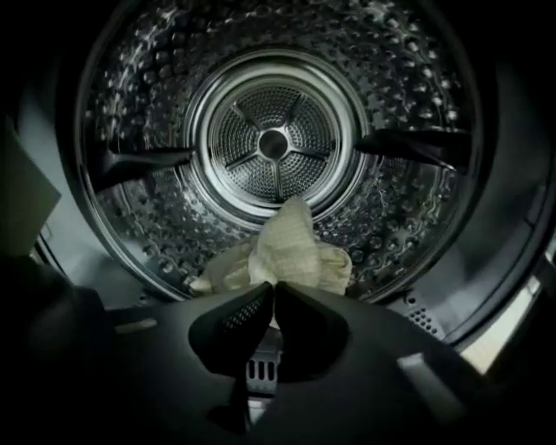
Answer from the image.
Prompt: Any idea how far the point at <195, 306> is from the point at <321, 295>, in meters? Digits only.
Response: 0.076

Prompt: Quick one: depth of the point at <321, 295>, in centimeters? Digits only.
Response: 7.7

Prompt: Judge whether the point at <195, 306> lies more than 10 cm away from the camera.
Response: No

